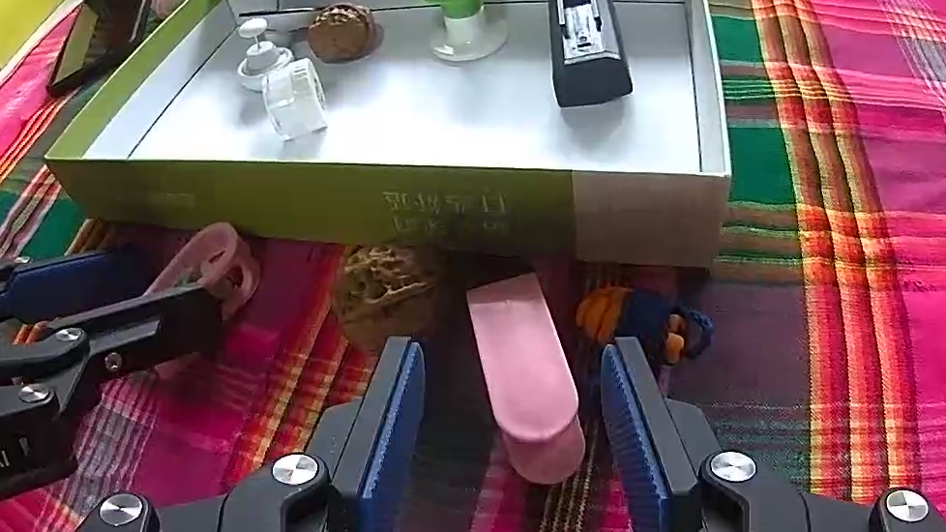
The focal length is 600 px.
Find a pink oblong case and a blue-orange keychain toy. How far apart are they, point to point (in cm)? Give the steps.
Pink oblong case: at (526, 389), depth ≈ 11.7 cm
Blue-orange keychain toy: at (646, 321), depth ≈ 13.2 cm
Difference across the image ≈ 3.0 cm
Depth difference = 13.2 - 11.7 = 1.5 cm
Straight-line distance = √(difference across the image² + depth difference²) = √(3.0² + 1.5²) = 3.4 cm
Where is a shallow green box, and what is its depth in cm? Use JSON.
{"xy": [317, 206], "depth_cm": 16.4}
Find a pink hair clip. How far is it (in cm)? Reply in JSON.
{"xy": [212, 269], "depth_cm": 16.3}
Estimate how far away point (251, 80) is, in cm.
23.4
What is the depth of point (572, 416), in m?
0.111
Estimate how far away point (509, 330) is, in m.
0.129
